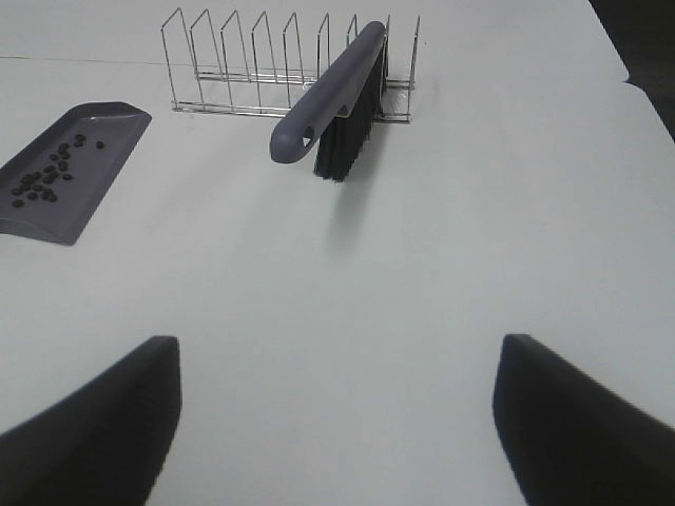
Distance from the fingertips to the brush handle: 14.6 inches.
